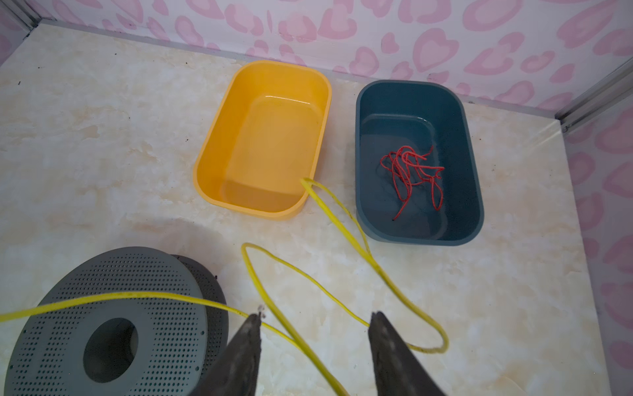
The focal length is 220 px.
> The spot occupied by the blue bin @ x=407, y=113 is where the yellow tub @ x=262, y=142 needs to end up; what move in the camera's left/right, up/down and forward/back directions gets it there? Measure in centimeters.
25.8 right / 5.1 up / 0.9 forward
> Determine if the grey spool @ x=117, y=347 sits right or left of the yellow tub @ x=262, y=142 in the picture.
left
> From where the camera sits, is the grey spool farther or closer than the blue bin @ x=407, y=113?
closer
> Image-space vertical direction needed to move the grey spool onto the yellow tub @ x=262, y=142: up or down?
up
